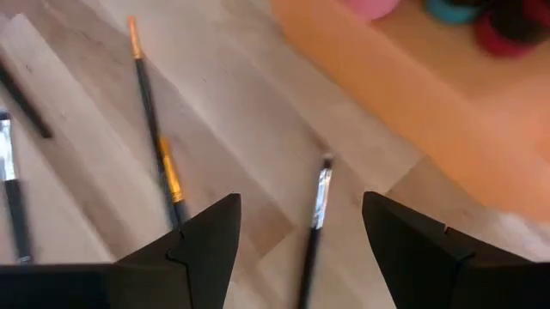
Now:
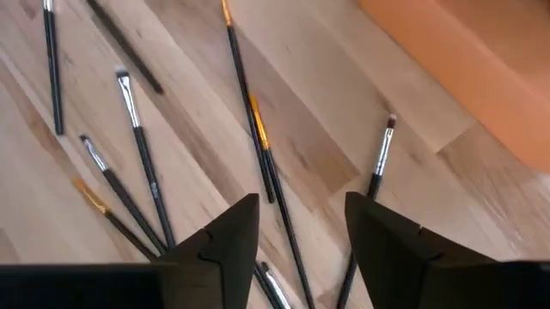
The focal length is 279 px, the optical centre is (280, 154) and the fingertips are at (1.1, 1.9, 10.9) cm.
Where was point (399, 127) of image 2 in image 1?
[337, 166]
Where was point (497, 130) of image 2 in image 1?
[445, 164]
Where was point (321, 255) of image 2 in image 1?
out of view
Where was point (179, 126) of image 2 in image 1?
[69, 178]
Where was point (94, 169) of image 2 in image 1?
out of view
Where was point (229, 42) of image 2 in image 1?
[137, 78]
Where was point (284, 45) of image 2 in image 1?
[202, 77]
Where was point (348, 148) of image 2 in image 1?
[280, 196]
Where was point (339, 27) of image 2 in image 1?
[263, 58]
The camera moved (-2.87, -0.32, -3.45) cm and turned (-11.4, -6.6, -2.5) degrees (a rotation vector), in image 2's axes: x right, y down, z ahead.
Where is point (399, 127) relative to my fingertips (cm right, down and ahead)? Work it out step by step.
Match in image 1: (337, 166)
Lens distortion: small
Corrected for the turn = (337, 166) rotated by (11.4, 6.6, 2.5) degrees = (373, 113)
Parallax in x = 373 - 399 = -26 px
Pixels from centre = 373 - 280 = 93 px
Depth = (focal length × move right - pixels from centre × move ahead) / parallax = (279 × (-2.87) - 93 × (-3.45)) / (-26) = (-800.73 - (-320.85)) / (-26) = -479.88 / (-26) = 18.5 cm
Right of the camera = (x - centre x) × depth / focal length = (399 - 280) × 18.5 / 279 = 7.9 cm
Down from the camera = (y - centre y) × depth / focal length = (127 - 154) × 18.5 / 279 = -1.8 cm
Offset = (right, down, depth) - fingertips = (7.9, -1.8, 18.5) - (1.1, 1.9, 10.9) = (6.8, -3.7, 7.6) cm
Would the fingertips close on that exact spot? no
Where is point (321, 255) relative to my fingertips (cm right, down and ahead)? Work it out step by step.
Match in image 1: out of view, so can't triangulate
Depth by eye ≈ 19.1 cm
Right of the camera = (x - centre x) × depth / focal length = (321 - 280) × 19.1 / 279 = 2.8 cm
Down from the camera = (y - centre y) × depth / focal length = (255 - 154) × 19.1 / 279 = 6.9 cm
Offset = (right, down, depth) - fingertips = (2.8, 6.9, 19.1) - (1.1, 1.9, 10.9) = (1.7, 5.0, 8.2) cm
Would the fingertips close on that exact spot? no
